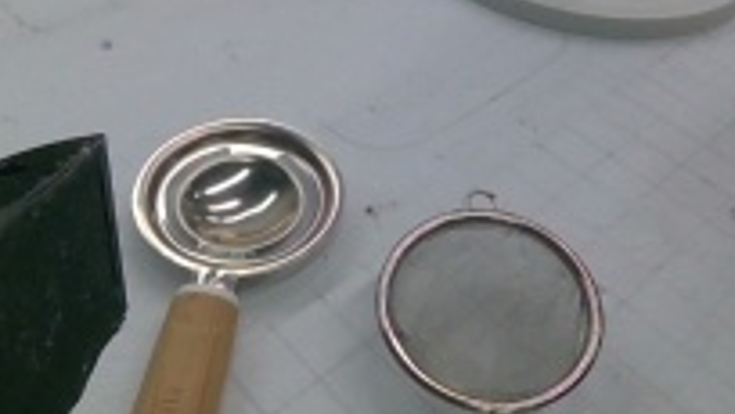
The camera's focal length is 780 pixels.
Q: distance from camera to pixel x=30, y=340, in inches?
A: 3.0 inches
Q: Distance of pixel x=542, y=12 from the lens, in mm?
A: 380 millimetres
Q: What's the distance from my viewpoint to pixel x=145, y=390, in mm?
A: 226 millimetres
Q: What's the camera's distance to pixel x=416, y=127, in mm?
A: 330 millimetres
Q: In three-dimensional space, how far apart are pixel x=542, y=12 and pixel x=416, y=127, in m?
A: 0.106 metres
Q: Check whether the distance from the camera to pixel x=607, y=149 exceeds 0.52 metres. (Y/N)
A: N
